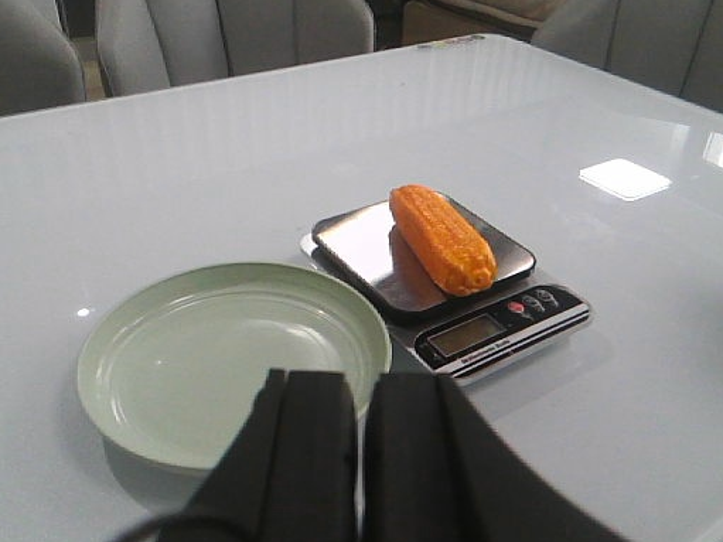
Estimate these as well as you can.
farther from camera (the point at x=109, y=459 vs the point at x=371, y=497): The point at x=109, y=459.
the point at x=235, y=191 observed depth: 27 inches.
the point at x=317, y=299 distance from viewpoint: 21 inches.
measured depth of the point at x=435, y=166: 30 inches.
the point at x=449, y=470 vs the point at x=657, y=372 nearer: The point at x=449, y=470.
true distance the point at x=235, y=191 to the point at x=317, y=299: 9 inches.
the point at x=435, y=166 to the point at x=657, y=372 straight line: 13 inches.
